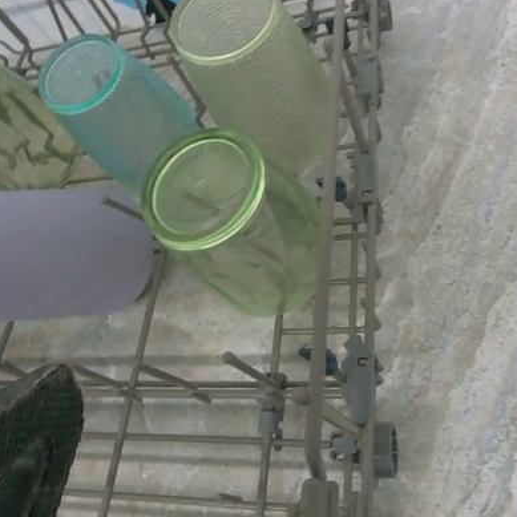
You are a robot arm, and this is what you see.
### Q: fingertip offset to the rack seen at column 293, row 431 in gripper frame?
[A] left 1.9 cm, up 17.8 cm, forward 13.9 cm
[B] left 1.9 cm, down 17.8 cm, forward 13.9 cm
B

